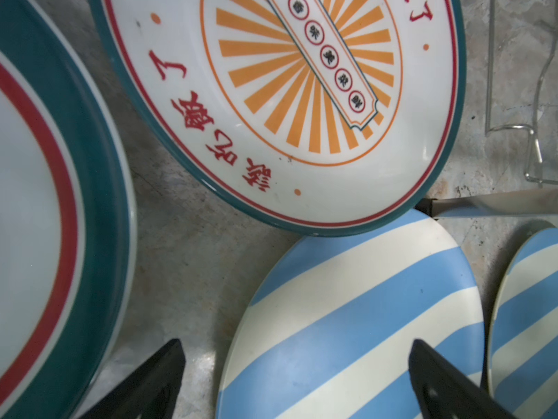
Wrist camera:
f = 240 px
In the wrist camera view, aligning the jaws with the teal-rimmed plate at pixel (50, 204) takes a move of 95 millimeters left and 50 millimeters up.
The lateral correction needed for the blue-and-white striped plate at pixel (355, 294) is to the right.
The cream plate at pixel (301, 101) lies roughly 114 millimeters from the fingertips.
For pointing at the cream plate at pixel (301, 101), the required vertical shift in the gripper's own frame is up.
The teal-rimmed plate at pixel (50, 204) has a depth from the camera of 92 millimeters.
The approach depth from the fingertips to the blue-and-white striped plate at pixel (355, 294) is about 49 millimeters.
